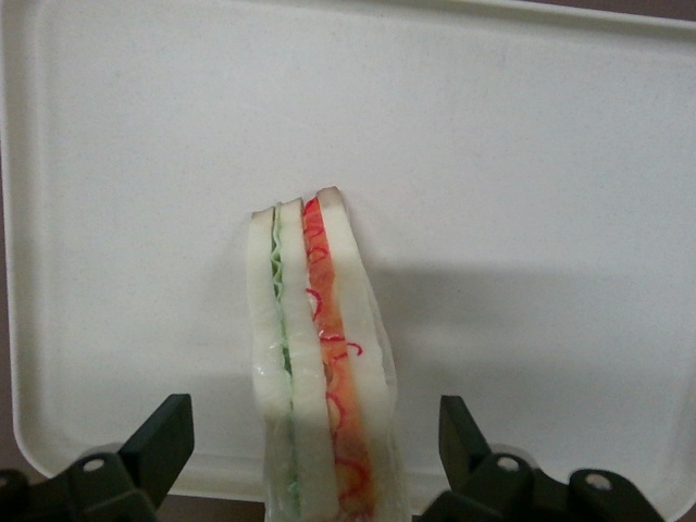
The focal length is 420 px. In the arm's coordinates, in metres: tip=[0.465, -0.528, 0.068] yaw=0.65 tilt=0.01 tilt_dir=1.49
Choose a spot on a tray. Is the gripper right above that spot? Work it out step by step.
Tray: at (522, 163)
Spot straight below the gripper: (319, 401)
Offset right in the image ≈ 0.099 m
Offset up in the image ≈ 0.094 m
Image right, in the arm's axes = (cos(yaw), sin(yaw)) = (cos(0.65), sin(0.65)) = (0.796, 0.605)
Image up, in the arm's axes = (-sin(yaw), cos(yaw)) = (-0.605, 0.796)
Move = offset right * image right + offset up * image up = 0.099 * (0.796, 0.605) + 0.094 * (-0.605, 0.796) = (0.022, 0.135) m
New position = tip + move = (0.465, -0.528) + (0.022, 0.135) = (0.487, -0.393) m
Distance to move = sqrt(0.022^2 + 0.135^2) = 0.137 m
Lined up (within 0.02 m)? 0.137 >= 0.02, so no
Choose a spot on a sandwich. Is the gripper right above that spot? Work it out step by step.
Sandwich: at (315, 359)
Spot straight below the gripper: (319, 401)
Offset right in the image ≈ 0.000 m
Offset up in the image ≈ 0.020 m
Image right, in the arm's axes = (cos(yaw), sin(yaw)) = (cos(0.65), sin(0.65)) = (0.796, 0.605)
Image up, in the arm's axes = (-sin(yaw), cos(yaw)) = (-0.605, 0.796)
Move = offset right * image right + offset up * image up = 0.000 * (0.796, 0.605) + 0.020 * (-0.605, 0.796) = (-0.012, 0.016) m
New position = tip + move = (0.465, -0.528) + (-0.012, 0.016) = (0.453, -0.512) m
Distance to move = sqrt((-0.012)^2 + 0.016^2) = 0.02000 m
Lined up (within 0.02 m)? 0.02000 >= 0.02, so no
